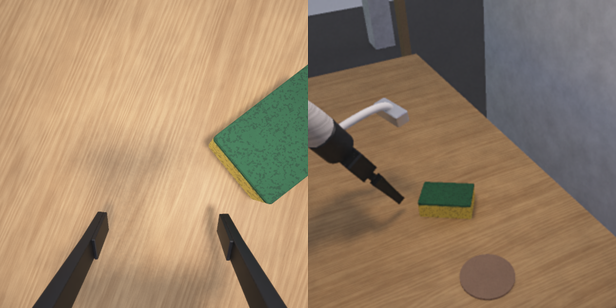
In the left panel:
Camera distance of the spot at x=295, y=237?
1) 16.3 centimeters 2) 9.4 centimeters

1) 16.3 centimeters

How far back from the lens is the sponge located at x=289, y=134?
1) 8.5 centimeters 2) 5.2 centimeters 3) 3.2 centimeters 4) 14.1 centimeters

4) 14.1 centimeters

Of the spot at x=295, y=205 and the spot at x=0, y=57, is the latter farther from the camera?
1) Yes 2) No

1) Yes

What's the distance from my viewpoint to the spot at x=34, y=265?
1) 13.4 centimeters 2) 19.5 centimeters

2) 19.5 centimeters

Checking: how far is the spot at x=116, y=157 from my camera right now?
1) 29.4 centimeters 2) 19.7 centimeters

2) 19.7 centimeters

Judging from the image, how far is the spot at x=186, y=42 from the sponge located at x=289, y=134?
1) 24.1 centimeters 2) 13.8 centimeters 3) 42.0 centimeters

2) 13.8 centimeters

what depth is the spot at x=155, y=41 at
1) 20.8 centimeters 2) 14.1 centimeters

1) 20.8 centimeters

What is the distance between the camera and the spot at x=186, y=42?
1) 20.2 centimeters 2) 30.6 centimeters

1) 20.2 centimeters

